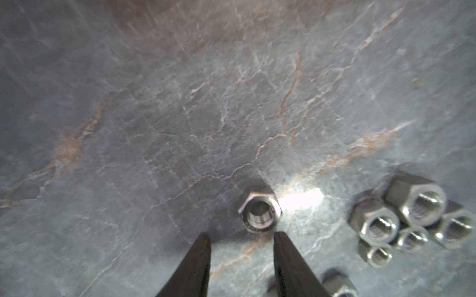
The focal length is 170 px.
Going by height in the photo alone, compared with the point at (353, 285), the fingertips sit higher.
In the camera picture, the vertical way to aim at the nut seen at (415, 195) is up.
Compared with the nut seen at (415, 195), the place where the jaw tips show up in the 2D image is lower.
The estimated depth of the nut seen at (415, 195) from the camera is 4 inches.
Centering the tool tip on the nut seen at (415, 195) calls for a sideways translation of 4 inches to the right.
